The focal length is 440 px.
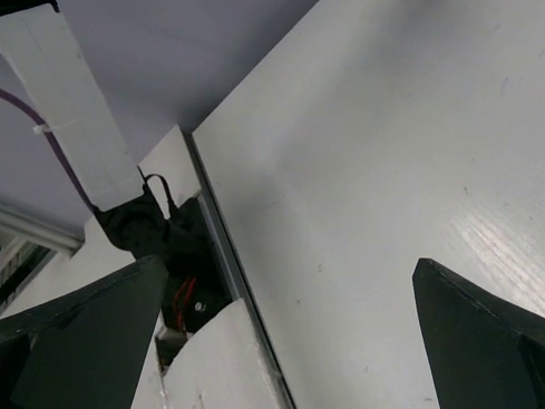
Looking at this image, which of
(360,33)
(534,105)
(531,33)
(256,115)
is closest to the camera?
(534,105)

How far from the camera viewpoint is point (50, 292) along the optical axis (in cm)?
82.1

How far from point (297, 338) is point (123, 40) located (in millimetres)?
511

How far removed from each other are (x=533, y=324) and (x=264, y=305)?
40.1 centimetres

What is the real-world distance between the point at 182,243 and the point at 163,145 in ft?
0.985

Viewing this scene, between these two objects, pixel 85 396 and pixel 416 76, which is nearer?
pixel 85 396

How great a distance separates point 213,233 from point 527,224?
366mm

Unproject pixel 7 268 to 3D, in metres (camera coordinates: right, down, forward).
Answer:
(-0.598, 0.144, 1.021)

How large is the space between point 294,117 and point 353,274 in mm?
253

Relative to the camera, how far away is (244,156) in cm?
61.7

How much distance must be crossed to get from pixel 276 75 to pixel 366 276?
37.2 centimetres

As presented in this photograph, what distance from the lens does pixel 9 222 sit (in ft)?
2.469

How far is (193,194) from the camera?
2.113ft

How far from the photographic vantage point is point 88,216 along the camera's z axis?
0.823 m

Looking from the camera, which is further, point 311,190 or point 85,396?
point 311,190

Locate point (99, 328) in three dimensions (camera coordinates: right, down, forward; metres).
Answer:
(-0.041, 0.030, 0.107)

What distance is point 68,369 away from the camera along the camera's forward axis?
0.308 feet

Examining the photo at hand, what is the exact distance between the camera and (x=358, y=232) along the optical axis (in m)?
0.431

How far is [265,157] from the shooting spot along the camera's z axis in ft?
1.915

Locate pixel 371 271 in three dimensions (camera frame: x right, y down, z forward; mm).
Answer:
(93, 62, 402)

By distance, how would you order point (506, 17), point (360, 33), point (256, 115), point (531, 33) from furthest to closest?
point (256, 115) > point (360, 33) > point (506, 17) > point (531, 33)

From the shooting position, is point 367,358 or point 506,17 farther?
point 506,17

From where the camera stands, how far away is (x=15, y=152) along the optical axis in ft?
2.329
